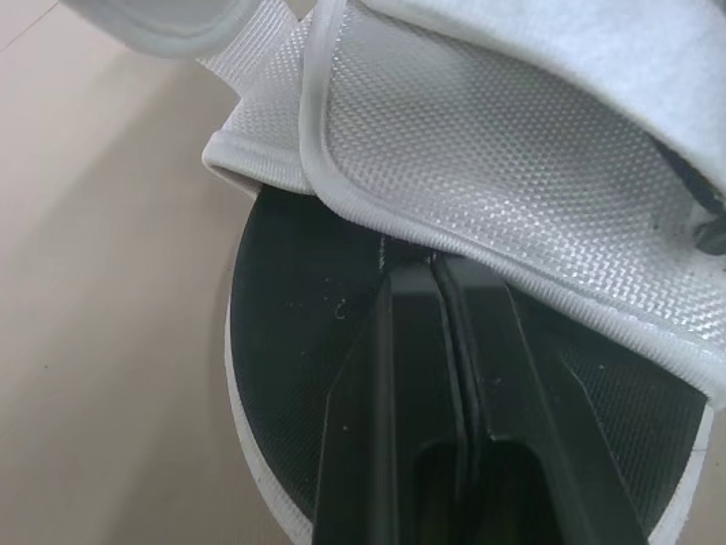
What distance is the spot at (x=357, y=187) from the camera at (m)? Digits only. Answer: 0.090
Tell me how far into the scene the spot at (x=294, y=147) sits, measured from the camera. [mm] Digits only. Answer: 102
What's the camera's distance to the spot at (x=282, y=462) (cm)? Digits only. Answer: 8.7
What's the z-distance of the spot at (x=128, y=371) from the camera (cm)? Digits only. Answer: 12.3
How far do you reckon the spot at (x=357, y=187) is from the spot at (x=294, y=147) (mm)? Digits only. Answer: 19
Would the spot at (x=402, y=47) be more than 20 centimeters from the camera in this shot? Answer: No
